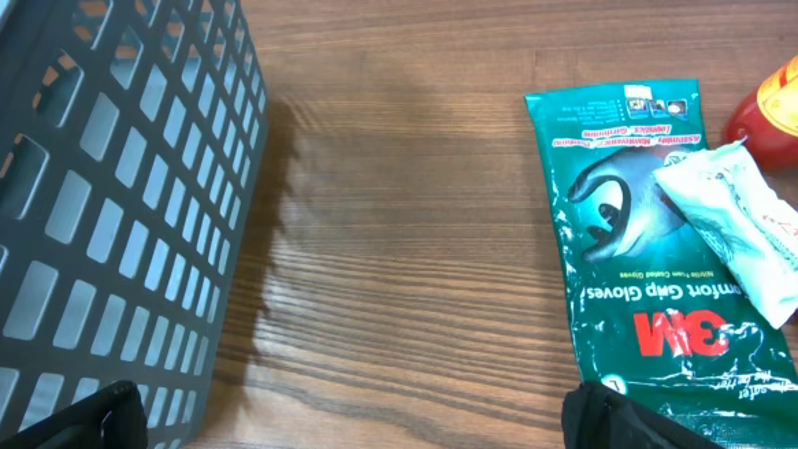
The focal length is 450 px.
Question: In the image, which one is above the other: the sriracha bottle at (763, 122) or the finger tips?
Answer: the sriracha bottle at (763, 122)

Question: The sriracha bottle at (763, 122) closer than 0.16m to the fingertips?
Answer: no

